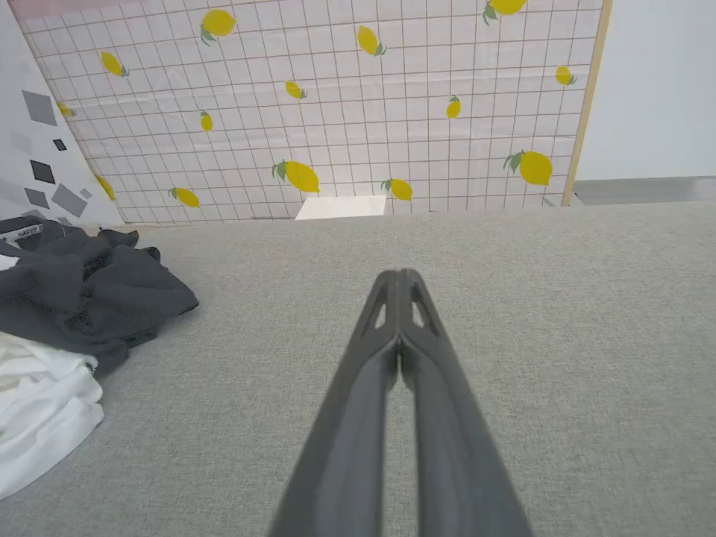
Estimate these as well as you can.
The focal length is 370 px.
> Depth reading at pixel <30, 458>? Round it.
24 centimeters
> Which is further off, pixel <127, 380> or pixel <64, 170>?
pixel <64, 170>
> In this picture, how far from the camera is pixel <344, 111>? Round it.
81 centimeters
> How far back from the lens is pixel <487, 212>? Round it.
42 centimeters
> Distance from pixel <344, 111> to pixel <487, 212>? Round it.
52 centimeters
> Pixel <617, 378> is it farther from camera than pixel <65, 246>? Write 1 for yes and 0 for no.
0
